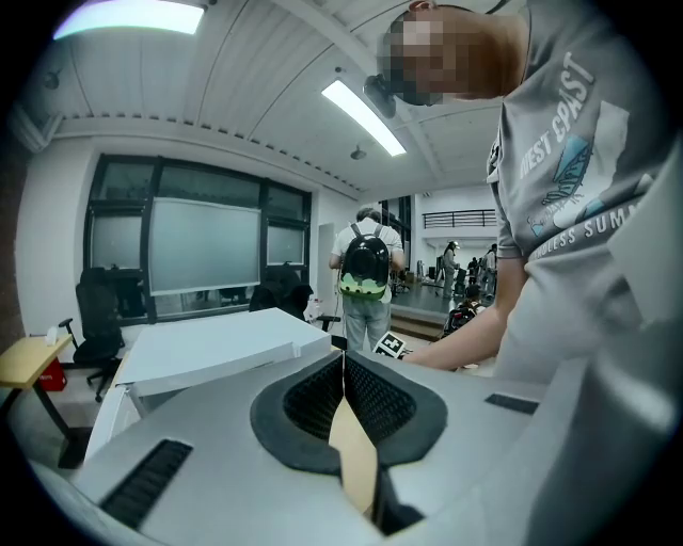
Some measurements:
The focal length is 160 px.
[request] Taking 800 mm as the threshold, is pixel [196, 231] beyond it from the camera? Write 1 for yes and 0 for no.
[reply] 1
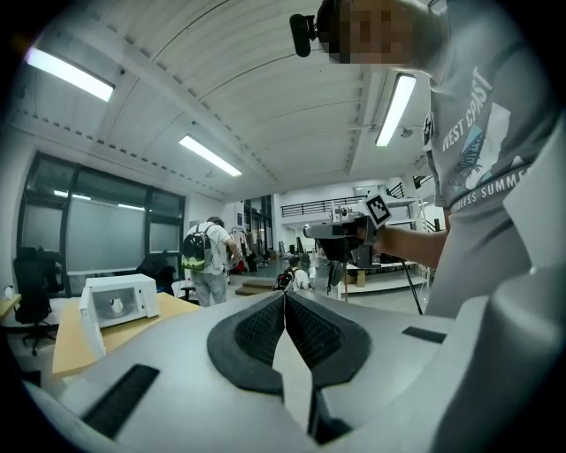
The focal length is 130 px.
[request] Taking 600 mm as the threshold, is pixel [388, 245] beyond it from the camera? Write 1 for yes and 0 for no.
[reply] 0
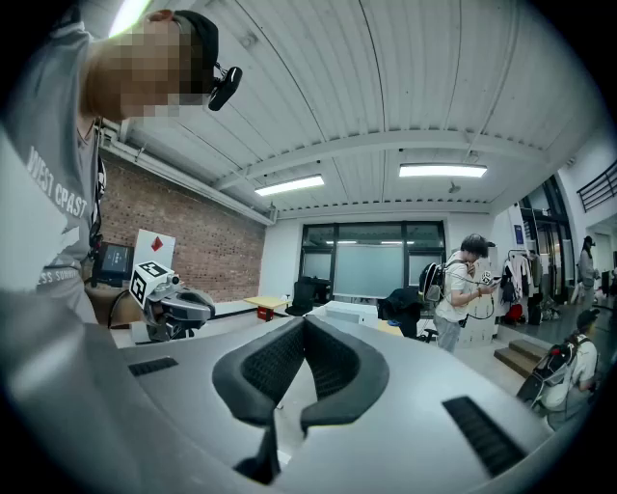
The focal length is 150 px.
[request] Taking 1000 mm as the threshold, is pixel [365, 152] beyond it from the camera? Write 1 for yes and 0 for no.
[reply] 1
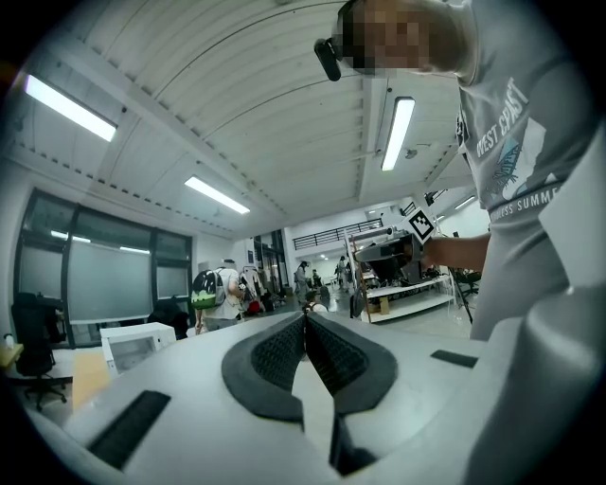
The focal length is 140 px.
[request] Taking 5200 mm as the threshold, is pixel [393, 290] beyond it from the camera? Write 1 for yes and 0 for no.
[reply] 0
